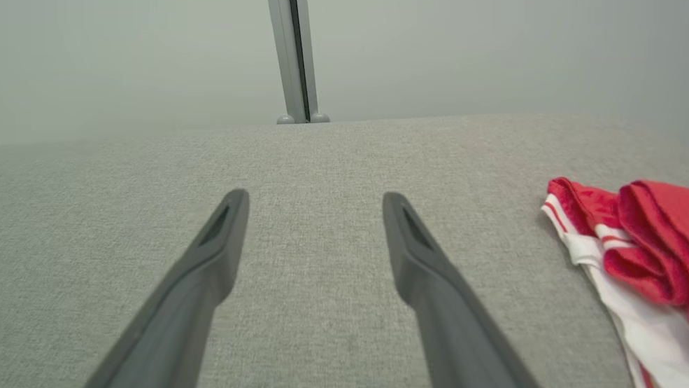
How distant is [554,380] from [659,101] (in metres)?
0.706

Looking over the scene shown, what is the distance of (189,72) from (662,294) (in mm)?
703

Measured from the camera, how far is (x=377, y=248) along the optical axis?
224 mm

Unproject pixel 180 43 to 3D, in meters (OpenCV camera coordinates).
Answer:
(-0.303, -0.279, 0.598)

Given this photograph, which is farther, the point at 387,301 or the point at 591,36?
the point at 591,36

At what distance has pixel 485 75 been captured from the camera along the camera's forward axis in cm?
62.5

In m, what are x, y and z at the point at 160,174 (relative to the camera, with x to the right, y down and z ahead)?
(-0.176, -0.019, 0.313)

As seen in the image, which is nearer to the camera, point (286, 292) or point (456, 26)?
point (286, 292)

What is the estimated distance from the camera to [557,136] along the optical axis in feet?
1.128

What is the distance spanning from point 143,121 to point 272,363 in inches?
27.37

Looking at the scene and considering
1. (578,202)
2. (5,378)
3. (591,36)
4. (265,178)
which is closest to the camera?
(5,378)

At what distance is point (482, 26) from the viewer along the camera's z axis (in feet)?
1.899

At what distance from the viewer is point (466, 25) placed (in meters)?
0.579

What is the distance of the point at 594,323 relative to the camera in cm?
18.3

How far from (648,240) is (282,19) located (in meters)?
0.578

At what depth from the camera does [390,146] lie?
1.109 feet

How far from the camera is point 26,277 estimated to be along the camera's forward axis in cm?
21.6

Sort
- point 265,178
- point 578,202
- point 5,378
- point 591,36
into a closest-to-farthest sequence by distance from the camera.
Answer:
1. point 5,378
2. point 578,202
3. point 265,178
4. point 591,36

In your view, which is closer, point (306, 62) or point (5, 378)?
point (5, 378)

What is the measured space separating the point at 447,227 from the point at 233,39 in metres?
0.542

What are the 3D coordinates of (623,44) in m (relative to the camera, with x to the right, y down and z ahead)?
(0.466, -0.250, 0.578)

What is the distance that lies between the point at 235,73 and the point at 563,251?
599mm

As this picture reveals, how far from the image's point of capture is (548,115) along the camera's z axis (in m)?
0.393
